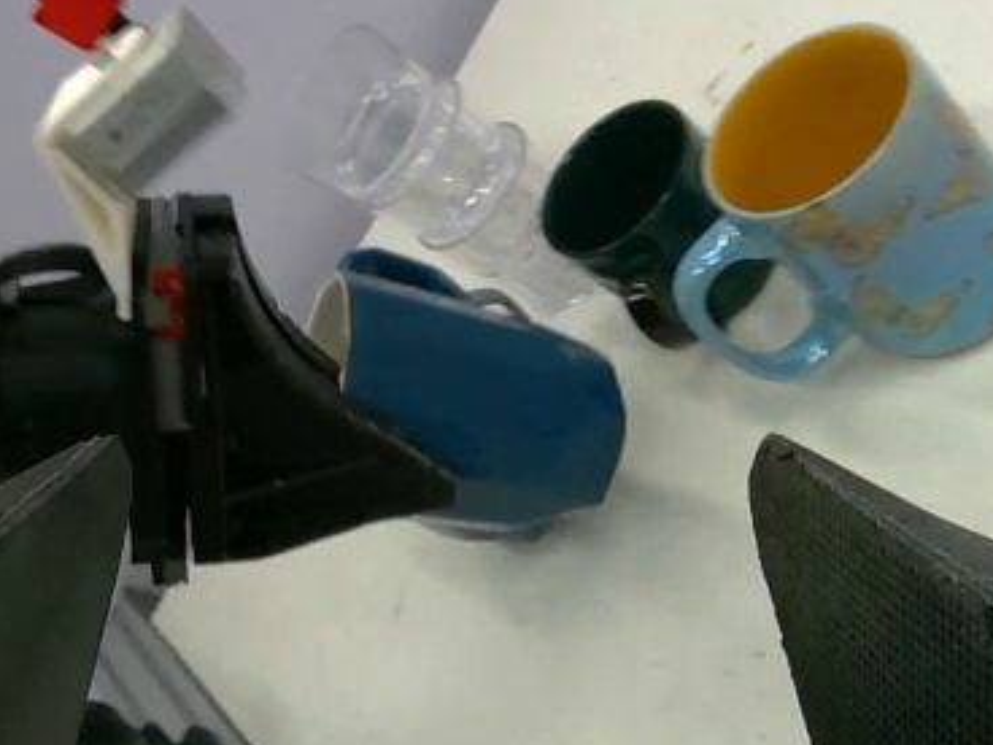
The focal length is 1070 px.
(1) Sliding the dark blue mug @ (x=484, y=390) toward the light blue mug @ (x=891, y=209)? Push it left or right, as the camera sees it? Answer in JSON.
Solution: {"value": "right"}
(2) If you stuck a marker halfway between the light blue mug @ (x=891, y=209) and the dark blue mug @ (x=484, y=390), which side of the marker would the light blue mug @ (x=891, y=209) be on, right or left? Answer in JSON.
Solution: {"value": "right"}
